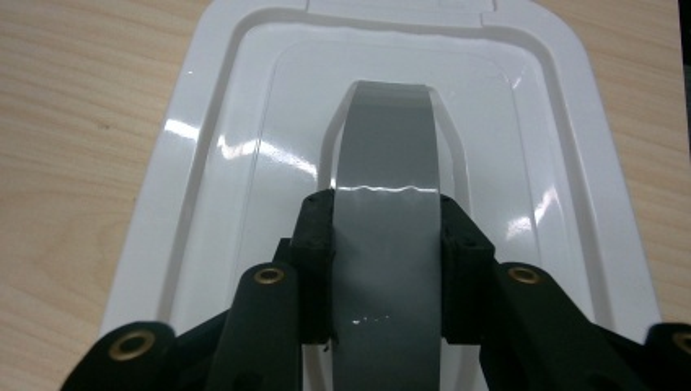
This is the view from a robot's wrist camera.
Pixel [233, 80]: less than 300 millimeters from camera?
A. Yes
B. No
A. Yes
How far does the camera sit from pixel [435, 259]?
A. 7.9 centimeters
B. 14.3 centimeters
A. 7.9 centimeters
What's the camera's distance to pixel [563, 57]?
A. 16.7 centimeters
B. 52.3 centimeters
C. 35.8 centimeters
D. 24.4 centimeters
A. 16.7 centimeters
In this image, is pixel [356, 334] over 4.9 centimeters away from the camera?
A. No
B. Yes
B. Yes
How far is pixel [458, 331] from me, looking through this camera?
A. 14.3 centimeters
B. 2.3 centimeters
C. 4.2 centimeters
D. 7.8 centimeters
D. 7.8 centimeters
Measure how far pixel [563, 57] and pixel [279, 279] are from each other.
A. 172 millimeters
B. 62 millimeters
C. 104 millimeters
A. 172 millimeters
